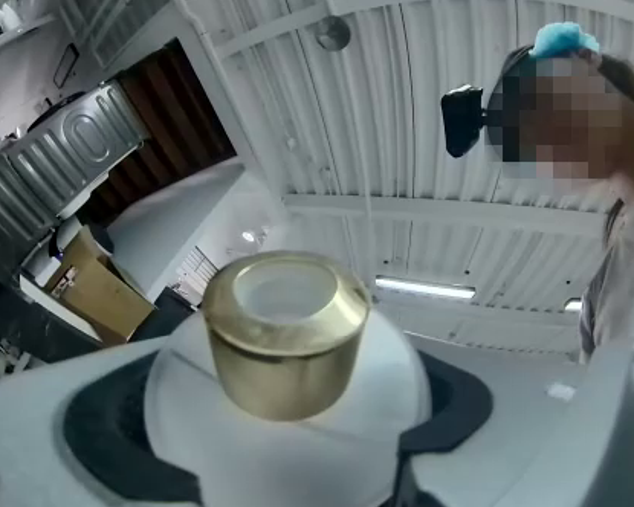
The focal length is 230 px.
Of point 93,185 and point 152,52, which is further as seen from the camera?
point 152,52

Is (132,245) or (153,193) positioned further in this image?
(153,193)

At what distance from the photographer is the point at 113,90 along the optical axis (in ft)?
2.985

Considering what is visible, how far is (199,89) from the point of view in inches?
65.56

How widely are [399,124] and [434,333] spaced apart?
4425mm

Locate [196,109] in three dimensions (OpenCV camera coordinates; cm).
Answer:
(-114.4, -138.9, 176.5)

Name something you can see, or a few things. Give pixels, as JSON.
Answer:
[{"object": "gold cap", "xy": [283, 335]}, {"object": "white bottle", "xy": [289, 440]}]

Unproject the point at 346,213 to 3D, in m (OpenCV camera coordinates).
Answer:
(0.312, -0.425, 2.426)

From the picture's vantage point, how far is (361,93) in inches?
59.59

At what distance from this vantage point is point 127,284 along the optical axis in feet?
3.790

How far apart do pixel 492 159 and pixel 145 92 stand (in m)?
3.201

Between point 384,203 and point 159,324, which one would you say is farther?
point 384,203

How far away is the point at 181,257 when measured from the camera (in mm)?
1687

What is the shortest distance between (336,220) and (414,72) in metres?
1.823

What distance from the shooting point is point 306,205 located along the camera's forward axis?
2.563 m

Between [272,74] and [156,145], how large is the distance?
1.453 meters

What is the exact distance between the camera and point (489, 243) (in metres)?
2.318

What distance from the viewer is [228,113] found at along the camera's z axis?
1707mm
